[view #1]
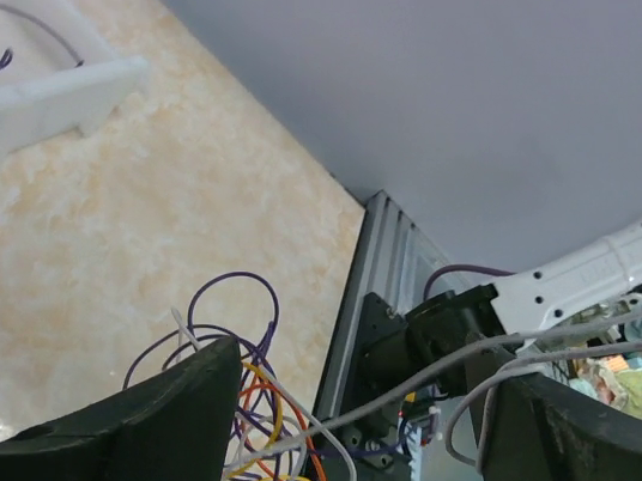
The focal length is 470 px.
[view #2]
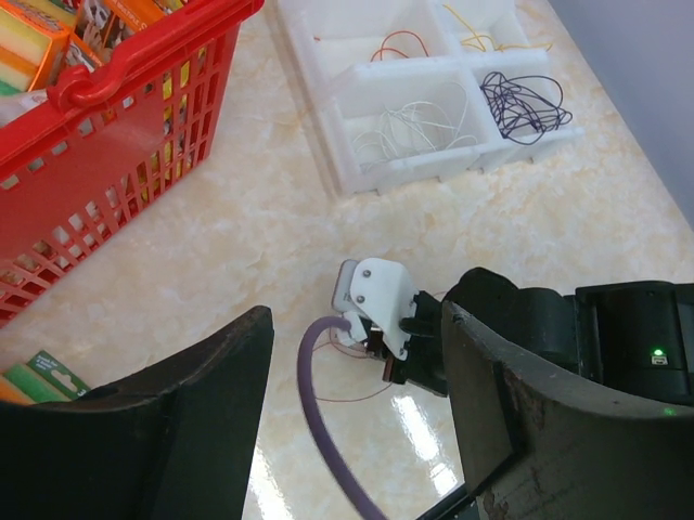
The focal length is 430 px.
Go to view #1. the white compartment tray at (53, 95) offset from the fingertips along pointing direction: 0.179 m
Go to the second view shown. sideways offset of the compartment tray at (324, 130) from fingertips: left: 0.036 m
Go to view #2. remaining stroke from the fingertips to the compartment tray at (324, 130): 0.343 m
